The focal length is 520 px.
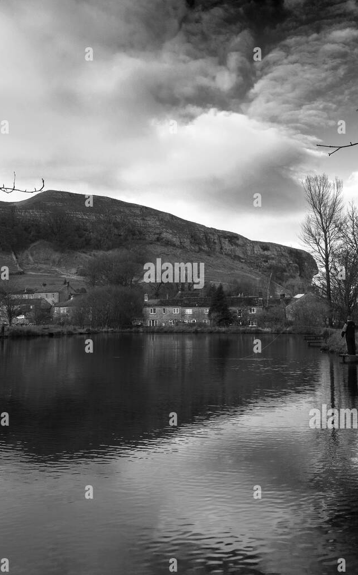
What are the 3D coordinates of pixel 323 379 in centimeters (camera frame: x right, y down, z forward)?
(582, 373, 2108)

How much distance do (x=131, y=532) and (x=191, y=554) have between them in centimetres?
97

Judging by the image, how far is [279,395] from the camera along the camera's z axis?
17249 millimetres

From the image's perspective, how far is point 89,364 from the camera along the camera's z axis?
29.1 meters

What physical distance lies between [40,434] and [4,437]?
0.76m

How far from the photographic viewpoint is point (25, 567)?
5.53 meters

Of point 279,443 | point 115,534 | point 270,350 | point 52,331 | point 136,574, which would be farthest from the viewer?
point 52,331

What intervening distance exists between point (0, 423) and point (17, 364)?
17.4m

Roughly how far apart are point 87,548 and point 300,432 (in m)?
7.01

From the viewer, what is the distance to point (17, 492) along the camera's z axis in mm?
7903

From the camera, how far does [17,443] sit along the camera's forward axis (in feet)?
36.3

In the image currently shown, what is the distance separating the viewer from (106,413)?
1431 cm

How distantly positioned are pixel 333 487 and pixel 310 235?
46470mm

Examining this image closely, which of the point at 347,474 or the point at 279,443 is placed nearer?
the point at 347,474

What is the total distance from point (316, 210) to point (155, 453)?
45.7 metres

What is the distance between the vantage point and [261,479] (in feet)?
27.5

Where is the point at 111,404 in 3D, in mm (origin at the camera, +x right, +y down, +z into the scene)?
(-2050, 3556, 15790)

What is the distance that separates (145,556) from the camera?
18.8 feet

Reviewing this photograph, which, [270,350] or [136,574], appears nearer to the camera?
[136,574]

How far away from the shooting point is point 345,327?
31.8 m

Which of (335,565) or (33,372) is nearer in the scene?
(335,565)

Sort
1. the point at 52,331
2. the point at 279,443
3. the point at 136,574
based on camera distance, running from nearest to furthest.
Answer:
the point at 136,574 < the point at 279,443 < the point at 52,331

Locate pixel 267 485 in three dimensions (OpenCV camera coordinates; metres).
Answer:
(1.37, 3.08, 8.07)
